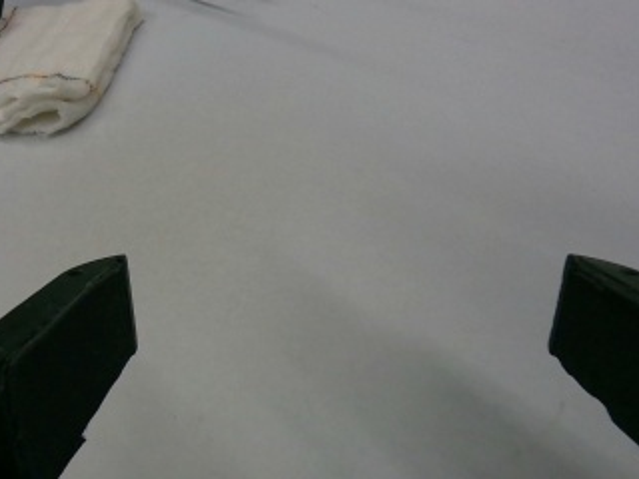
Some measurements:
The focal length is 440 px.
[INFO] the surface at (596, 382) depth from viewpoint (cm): 8.2
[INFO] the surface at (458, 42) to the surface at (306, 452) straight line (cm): 21.8
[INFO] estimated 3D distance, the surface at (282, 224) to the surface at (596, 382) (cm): 12.3
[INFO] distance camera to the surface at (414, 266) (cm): 16.0
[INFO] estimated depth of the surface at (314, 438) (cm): 12.9
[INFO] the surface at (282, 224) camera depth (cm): 18.1
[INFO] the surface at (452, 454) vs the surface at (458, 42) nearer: surface at (452, 454)
